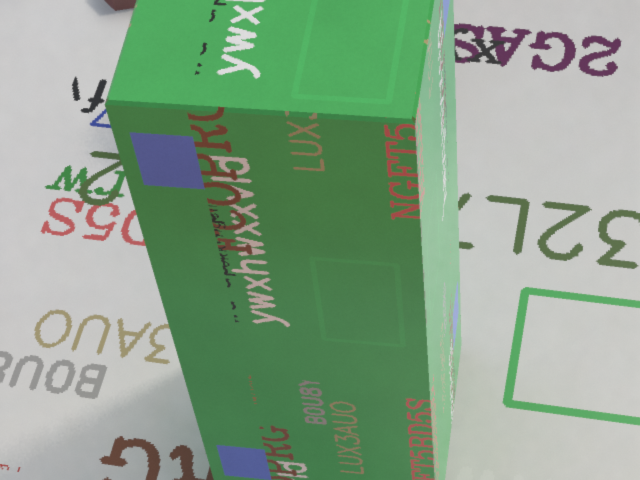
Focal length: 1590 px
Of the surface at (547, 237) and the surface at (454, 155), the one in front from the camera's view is the surface at (454, 155).
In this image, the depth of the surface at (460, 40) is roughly 0.619 m.
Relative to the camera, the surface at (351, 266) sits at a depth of 0.381 m.
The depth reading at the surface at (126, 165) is 0.363 m.
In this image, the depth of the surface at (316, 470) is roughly 0.470 m.
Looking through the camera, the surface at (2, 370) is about 0.546 m away.
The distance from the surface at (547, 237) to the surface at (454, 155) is 0.123 m.
